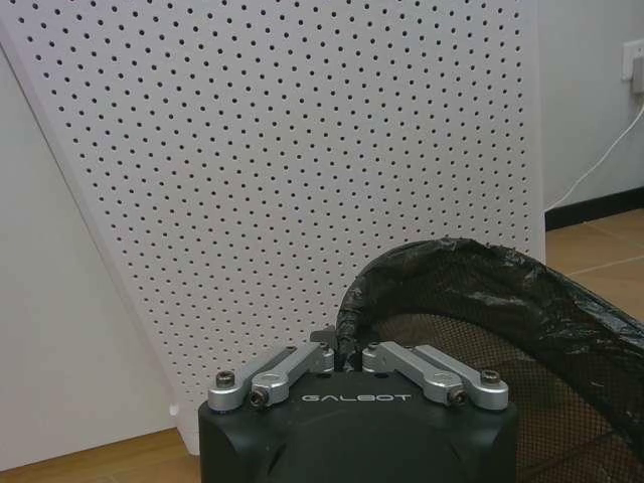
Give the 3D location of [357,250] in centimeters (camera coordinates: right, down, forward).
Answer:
(4.2, 0.3, 47.2)

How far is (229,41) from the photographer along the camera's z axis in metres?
0.383

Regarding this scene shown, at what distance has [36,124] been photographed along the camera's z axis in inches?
16.70

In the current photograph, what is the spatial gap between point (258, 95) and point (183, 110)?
3.03 inches

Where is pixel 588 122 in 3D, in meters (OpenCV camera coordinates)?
(0.674, -0.317, 0.992)

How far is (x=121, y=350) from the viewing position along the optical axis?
1.768 feet

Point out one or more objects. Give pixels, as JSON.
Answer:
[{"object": "bin", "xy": [483, 312]}]

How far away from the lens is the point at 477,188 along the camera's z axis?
1.509 feet

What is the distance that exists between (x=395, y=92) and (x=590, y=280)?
69.6 cm

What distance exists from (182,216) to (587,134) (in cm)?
103.8

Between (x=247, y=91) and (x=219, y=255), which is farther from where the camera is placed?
(x=219, y=255)

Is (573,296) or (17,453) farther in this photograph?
(17,453)

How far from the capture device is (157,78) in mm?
388

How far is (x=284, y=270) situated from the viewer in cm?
47.1

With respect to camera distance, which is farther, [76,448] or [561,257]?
[561,257]

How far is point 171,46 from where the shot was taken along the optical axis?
14.96 inches

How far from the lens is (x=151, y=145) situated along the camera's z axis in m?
0.409

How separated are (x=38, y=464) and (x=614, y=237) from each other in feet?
4.372
